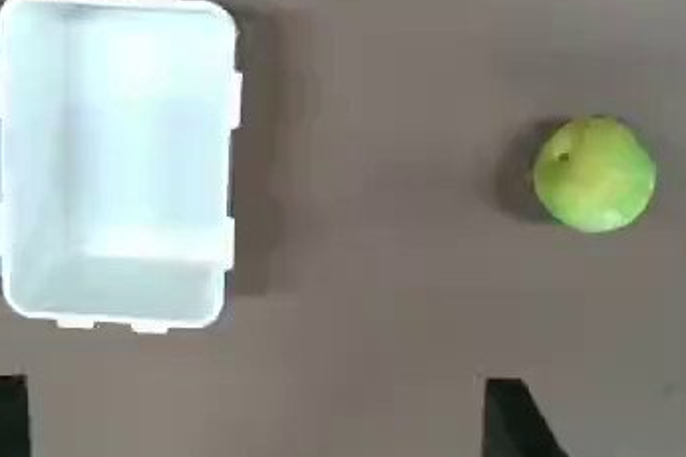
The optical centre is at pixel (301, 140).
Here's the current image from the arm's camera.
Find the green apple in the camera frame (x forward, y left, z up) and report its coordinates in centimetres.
(54.7, -20.6, -2.4)
